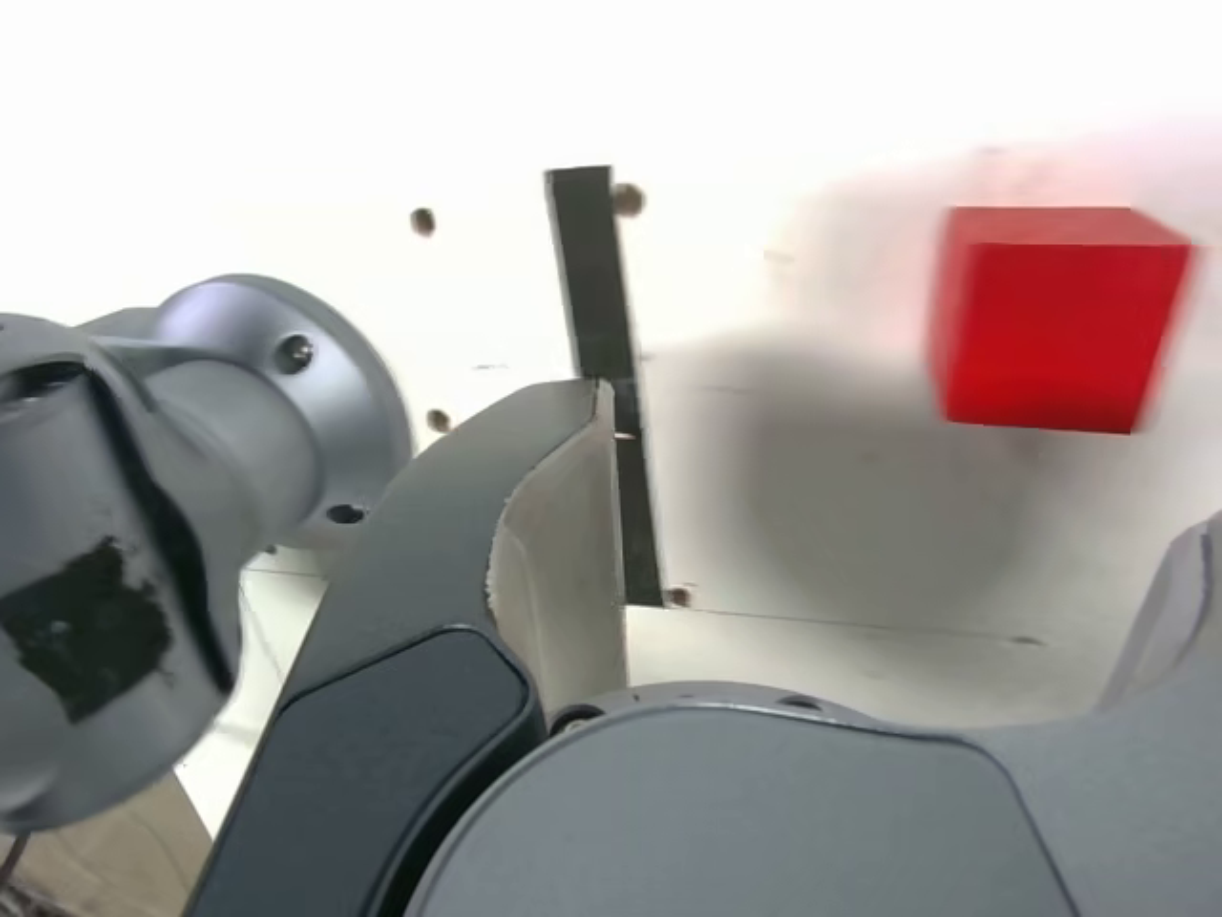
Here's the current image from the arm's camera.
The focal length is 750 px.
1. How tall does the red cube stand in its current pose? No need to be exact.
4 cm
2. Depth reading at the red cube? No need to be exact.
15 cm
